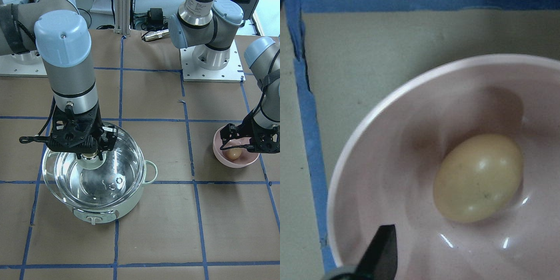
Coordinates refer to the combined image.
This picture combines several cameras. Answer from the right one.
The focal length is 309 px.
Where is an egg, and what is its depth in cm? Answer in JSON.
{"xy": [478, 176], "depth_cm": 16.5}
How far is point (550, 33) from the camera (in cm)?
18.5
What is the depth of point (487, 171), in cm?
16.6
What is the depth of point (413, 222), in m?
0.188
